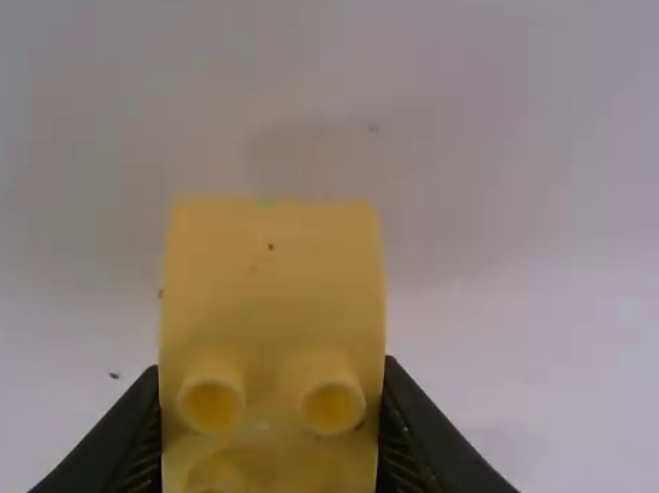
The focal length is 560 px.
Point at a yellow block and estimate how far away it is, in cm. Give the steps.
Location: (272, 302)
Endpoints: (159, 362), (383, 362)
Apparent size = 383 - 159 = 224 px
Physical size ≈ 3.2 cm
Distance = focal length · physical size / apparent size = 560 · 3.2 / 224 = 8.0 cm
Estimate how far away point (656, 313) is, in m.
0.146
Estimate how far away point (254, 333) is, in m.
0.079
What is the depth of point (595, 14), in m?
0.101
